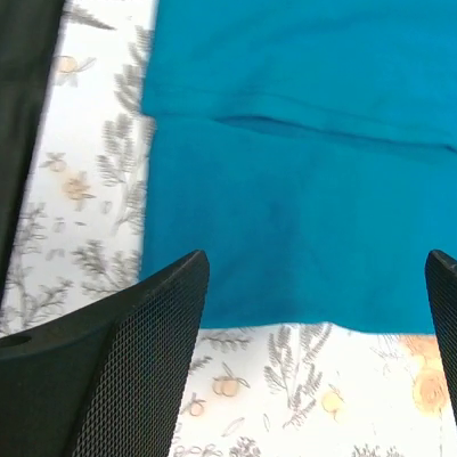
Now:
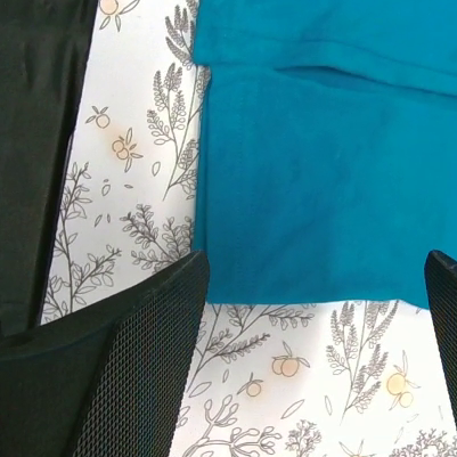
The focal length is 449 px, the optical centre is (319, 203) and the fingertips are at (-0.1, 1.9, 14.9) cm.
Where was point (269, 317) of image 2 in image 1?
[210, 341]
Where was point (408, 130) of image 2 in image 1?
[337, 170]
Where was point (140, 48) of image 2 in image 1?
[93, 101]
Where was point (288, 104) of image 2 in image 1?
[227, 149]
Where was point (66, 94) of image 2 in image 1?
[24, 142]
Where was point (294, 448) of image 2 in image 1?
out of view
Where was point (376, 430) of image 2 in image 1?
[313, 445]
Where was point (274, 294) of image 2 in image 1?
[215, 319]
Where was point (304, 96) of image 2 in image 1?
[241, 142]
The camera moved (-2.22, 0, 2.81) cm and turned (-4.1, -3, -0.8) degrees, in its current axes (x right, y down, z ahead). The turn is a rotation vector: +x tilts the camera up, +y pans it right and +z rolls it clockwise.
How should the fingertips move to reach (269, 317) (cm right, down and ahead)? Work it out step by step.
In image 1: (210, 341)
Lens distortion: small
Without the rotation = (210, 341) rotated by (4.1, 3, 0.8) degrees = (235, 304)
Disparity in x = 235 - 269 = -34 px
Pixels from centre = 235 - 319 = -84 px
Depth = (focal length * move right - pixels from centre * move ahead) / disparity = (449 * (-2.22) - (-84) * 2.81) / (-34) = (-996.78 - (-236.04)) / (-34) = -760.74 / (-34) = 22.4 cm
Right of the camera = (x - centre x) * depth / focal length = (269 - 319) * 22.4 / 449 = -2.5 cm
Down from the camera = (y - centre y) * depth / focal length = (317 - 203) * 22.4 / 449 = 5.7 cm
From the fingertips = (right, down, depth) - fingertips = (-2.5, 5.7, 22.4) - (-0.1, 1.9, 14.9) = (-2.4, 3.8, 7.5) cm
If I closed now, would that point be between the fingertips? no
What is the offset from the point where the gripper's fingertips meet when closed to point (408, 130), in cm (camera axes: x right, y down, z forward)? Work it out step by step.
In image 1: (337, 170)
Lens distortion: small
Without the rotation = (337, 170) rotated by (4.1, 3, 0.8) degrees = (362, 138)
Disparity in x = 362 - 408 = -46 px
Pixels from centre = 362 - 319 = 43 px
Depth = (focal length * move right - pixels from centre * move ahead) / disparity = (449 * (-2.22) - 43 * 2.81) / (-46) = (-996.78 - 120.83) / (-46) = -1117.61 / (-46) = 24.3 cm
Right of the camera = (x - centre x) * depth / focal length = (408 - 319) * 24.3 / 449 = 4.8 cm
Down from the camera = (y - centre y) * depth / focal length = (130 - 203) * 24.3 / 449 = -4.0 cm
From the fingertips = (right, down, depth) - fingertips = (4.8, -4.0, 24.3) - (-0.1, 1.9, 14.9) = (4.9, -5.9, 9.4) cm
If I closed now, would that point be between the fingertips? no
